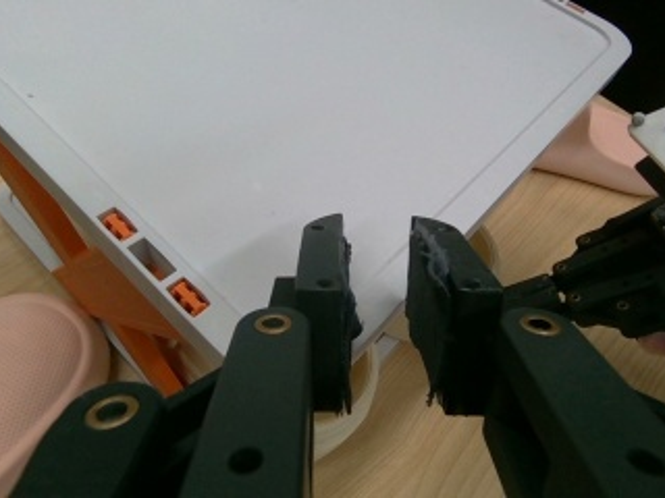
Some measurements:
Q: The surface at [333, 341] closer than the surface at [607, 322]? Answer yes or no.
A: Yes.
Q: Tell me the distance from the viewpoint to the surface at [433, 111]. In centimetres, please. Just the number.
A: 15.5
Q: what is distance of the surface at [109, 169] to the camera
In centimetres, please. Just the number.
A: 10.3
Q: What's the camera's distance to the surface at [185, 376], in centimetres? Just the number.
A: 20.8
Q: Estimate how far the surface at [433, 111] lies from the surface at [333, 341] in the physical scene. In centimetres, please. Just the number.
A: 10.7
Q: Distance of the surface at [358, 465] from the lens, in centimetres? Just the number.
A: 24.6
